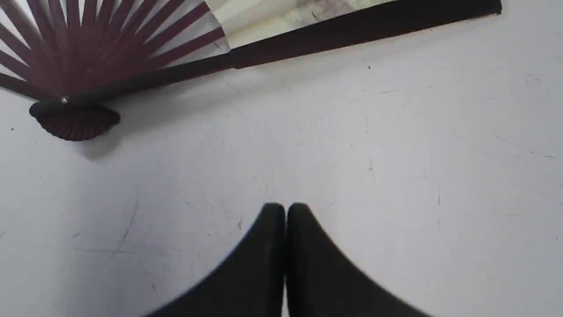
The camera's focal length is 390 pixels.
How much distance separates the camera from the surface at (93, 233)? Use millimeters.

Roughly 278 millimeters.

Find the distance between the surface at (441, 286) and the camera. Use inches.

Roughly 10.5 inches.

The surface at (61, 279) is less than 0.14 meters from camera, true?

No.

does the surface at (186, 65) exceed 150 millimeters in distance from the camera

Yes.

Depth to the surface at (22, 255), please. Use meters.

Roughly 0.277 meters.

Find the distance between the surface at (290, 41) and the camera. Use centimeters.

Roughly 28.5 centimeters.

